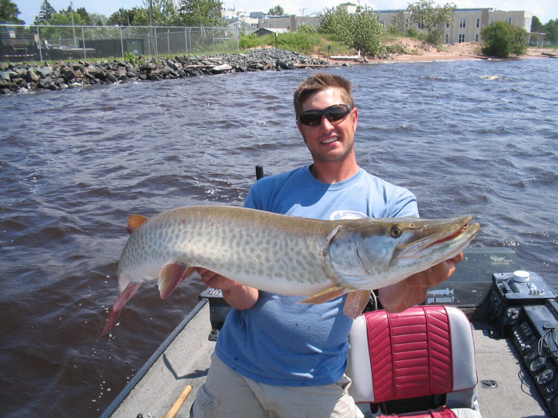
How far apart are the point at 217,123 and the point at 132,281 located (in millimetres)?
14187

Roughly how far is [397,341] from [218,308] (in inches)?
66.5

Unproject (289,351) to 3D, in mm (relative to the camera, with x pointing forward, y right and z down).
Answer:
(2326, 52, 738)

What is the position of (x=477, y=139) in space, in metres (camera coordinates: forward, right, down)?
(13.99, 6.19, -2.18)

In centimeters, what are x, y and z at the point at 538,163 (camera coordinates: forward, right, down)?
(1159, 669, -117)

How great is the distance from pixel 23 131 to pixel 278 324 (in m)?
15.0

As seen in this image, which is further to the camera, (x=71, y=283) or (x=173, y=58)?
(x=173, y=58)

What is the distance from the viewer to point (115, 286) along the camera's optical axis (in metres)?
6.32

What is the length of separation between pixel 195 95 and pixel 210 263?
21.2 m

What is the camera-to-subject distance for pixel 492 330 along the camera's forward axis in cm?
434

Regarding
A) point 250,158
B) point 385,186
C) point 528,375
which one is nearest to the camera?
point 385,186

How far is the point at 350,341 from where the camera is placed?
291 cm

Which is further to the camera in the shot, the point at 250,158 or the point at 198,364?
the point at 250,158

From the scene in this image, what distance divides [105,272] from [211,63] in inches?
1176

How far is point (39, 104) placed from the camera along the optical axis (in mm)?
19156

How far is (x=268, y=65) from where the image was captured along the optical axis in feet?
124

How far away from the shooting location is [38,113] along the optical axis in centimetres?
1730

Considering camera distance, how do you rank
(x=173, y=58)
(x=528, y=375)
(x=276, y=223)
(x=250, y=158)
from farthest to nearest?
(x=173, y=58) → (x=250, y=158) → (x=528, y=375) → (x=276, y=223)

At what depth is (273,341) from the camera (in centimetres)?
235

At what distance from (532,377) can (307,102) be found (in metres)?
2.99

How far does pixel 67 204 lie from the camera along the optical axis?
898 centimetres

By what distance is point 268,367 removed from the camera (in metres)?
2.31

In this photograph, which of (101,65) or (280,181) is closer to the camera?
(280,181)
